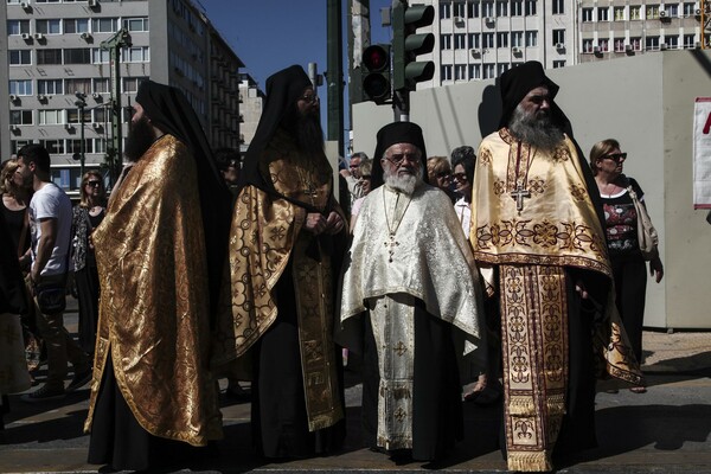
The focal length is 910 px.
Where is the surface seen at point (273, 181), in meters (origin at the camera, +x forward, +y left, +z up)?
(5.62, 0.51, 0.34)

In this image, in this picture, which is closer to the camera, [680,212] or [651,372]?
[651,372]

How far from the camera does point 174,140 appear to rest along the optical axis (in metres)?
5.44

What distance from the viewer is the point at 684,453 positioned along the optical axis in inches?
219

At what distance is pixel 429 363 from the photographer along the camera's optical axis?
207 inches

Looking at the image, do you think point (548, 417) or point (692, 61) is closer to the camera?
point (548, 417)

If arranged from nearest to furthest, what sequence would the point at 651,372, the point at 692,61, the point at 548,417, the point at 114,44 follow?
the point at 548,417 < the point at 651,372 < the point at 692,61 < the point at 114,44

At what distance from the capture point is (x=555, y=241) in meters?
5.26

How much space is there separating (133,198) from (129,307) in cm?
64

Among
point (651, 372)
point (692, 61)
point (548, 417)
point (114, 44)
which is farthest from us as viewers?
point (114, 44)

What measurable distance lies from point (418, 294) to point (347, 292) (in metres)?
0.52

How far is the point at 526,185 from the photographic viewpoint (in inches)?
209

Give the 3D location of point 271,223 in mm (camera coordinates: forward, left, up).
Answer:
(5547, 512, 83)

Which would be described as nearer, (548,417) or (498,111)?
(548,417)

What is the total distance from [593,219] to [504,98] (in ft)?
3.05

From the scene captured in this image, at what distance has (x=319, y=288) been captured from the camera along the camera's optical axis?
5.65 m

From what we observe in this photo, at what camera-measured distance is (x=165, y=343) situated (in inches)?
209

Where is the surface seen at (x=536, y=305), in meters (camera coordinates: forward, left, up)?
(5.25, -1.05, -0.40)

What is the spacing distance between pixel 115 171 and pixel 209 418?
36155mm

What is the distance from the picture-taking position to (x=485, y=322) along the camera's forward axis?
5.46 metres

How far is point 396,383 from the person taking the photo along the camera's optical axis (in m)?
5.33

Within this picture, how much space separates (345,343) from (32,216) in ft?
11.4

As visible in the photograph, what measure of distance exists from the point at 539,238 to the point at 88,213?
16.8 ft
